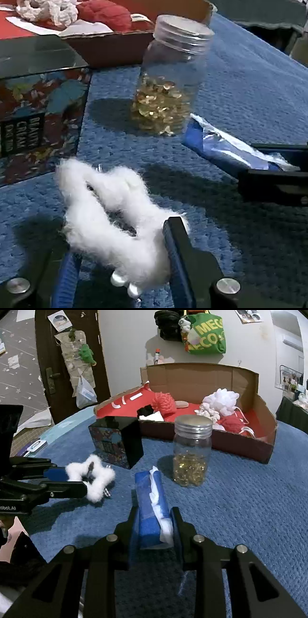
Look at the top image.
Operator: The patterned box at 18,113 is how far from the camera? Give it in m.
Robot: About 0.128m.
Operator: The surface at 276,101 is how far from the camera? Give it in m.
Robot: About 0.331m.
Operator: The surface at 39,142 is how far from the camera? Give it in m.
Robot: About 0.148m.
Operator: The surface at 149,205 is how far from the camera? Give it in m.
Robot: About 0.135m.
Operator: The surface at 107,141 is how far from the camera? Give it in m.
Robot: About 0.201m.
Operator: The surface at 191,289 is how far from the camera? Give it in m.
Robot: About 0.079m.
